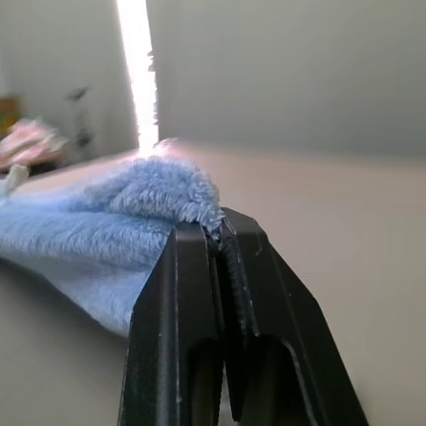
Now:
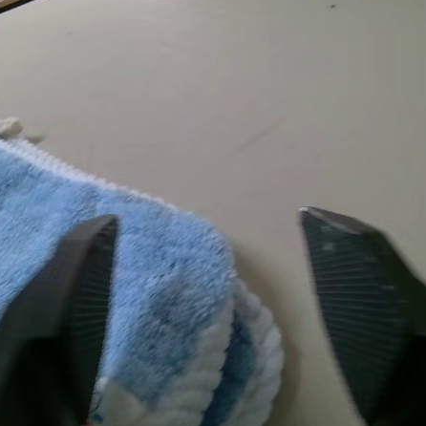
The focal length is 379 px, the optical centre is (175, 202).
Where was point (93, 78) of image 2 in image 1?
hidden
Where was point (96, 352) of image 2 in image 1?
on the gripper
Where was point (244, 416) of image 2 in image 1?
out of view
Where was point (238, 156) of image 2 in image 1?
hidden
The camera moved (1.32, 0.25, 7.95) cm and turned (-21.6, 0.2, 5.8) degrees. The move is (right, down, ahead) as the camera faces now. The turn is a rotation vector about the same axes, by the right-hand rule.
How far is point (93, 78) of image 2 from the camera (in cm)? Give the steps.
Same point in image 1: hidden, so can't triangulate
Depth by eye ≈ 32.1 cm
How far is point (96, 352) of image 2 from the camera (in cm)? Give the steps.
Same point in image 1: it moves with the camera, so can't triangulate
Depth by eye ≈ 7.7 cm
